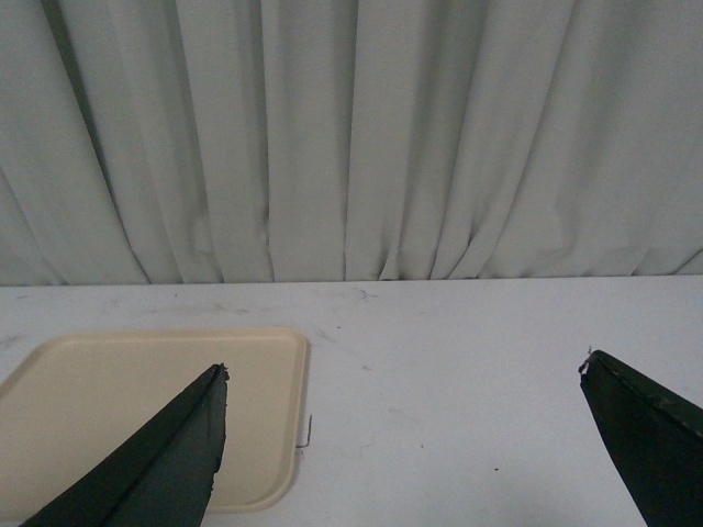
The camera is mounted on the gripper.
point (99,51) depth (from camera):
44.8 centimeters
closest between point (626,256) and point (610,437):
point (610,437)
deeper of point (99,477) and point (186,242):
point (186,242)
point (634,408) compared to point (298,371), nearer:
point (634,408)
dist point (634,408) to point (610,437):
1.3 centimeters
